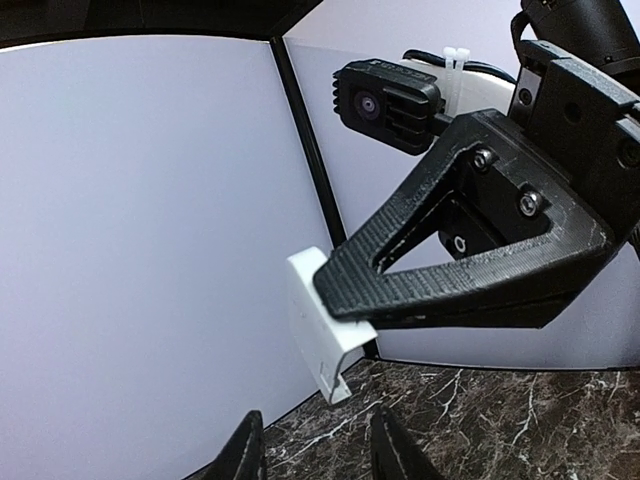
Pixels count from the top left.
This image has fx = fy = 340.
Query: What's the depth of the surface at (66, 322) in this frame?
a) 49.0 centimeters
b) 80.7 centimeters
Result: a)
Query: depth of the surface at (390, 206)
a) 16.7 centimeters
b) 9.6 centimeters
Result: b)
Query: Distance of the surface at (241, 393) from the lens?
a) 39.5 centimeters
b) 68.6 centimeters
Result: b)
